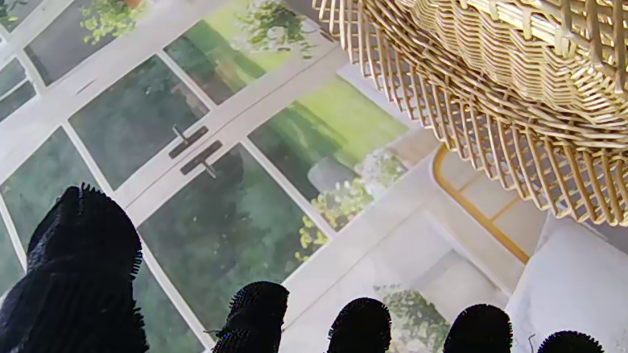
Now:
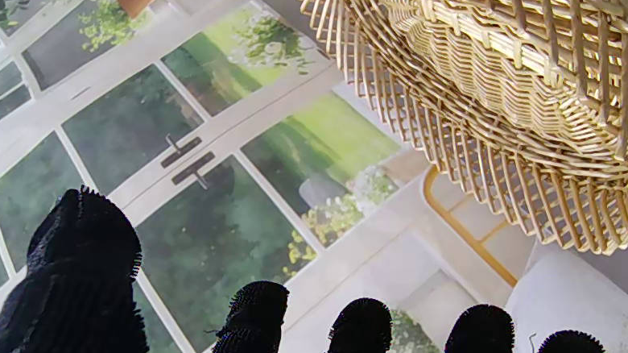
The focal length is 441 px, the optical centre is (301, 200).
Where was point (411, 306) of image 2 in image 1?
[424, 286]
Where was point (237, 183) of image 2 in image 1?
[245, 171]
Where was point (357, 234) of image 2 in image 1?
[368, 217]
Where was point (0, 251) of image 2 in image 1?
[15, 248]
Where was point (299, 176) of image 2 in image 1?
[308, 161]
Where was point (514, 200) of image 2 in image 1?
[527, 175]
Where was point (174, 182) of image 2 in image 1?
[183, 172]
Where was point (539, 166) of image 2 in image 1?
[551, 139]
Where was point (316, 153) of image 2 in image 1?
[324, 138]
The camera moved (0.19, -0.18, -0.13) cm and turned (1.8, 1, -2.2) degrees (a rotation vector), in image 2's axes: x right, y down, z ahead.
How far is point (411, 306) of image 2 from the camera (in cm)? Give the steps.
Same point in image 1: (424, 286)
Lens distortion: small
Corrected for the turn = (424, 286) rotated by (-1.8, -1, 2.2) degrees = (413, 305)
Shift in x = 413 - 411 = 2 px, too small to triangulate
Estimated depth: about 51.4 cm
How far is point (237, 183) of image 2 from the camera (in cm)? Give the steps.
Same point in image 1: (245, 171)
Lens distortion: small
Corrected for the turn = (245, 171) rotated by (-1.8, -1, 2.2) degrees = (238, 183)
Shift in x = 238 - 237 = 1 px, too small to triangulate
Estimated depth: about 65.5 cm
